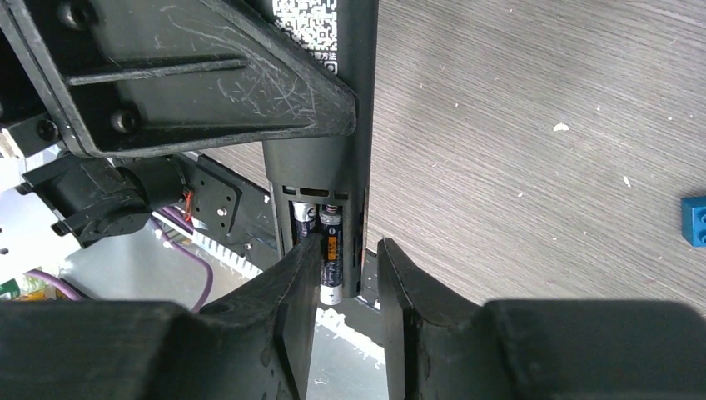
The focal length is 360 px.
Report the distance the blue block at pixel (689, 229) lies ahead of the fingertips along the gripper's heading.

Along the tool axis, the blue block at pixel (689, 229) sits beyond the tool tip by 6.8 cm.

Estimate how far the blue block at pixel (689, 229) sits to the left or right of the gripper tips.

The side-to-side move that centers the gripper on the blue block at pixel (689, 229) is 24.7 cm to the right.

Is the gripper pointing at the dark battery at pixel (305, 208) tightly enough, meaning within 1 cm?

no

